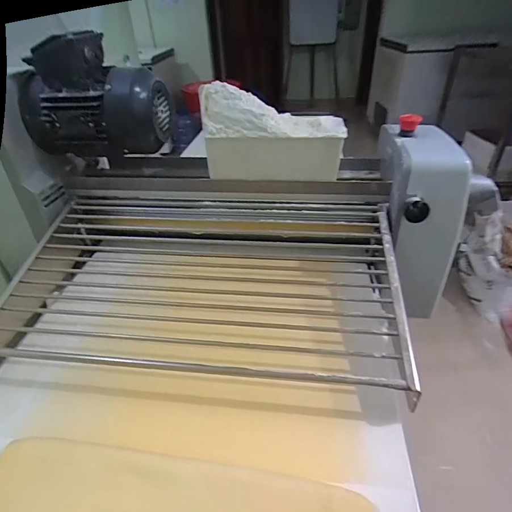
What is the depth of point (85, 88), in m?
0.581
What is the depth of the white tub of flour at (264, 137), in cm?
65.1
